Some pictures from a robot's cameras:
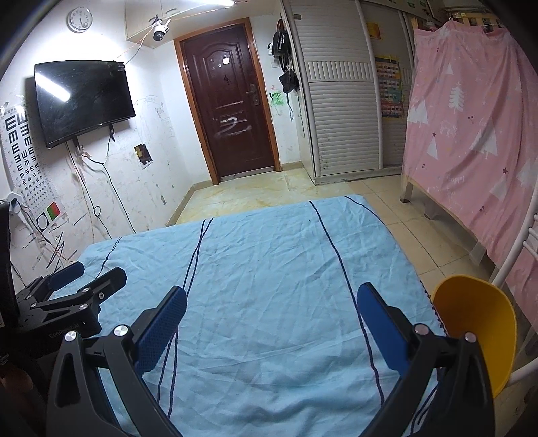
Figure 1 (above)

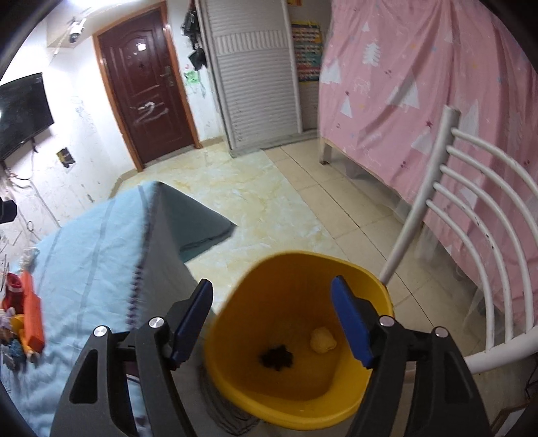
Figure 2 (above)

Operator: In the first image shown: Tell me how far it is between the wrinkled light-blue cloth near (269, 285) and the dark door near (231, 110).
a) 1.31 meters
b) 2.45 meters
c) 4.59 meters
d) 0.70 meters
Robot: b
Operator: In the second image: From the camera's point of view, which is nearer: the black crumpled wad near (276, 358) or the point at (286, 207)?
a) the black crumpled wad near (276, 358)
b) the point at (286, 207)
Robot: a
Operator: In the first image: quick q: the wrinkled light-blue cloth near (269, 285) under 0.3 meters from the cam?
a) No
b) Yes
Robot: b
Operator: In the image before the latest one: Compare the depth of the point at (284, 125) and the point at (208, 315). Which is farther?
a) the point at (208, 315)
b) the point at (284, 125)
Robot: b
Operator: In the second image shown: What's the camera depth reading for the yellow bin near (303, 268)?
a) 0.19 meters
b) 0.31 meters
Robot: b
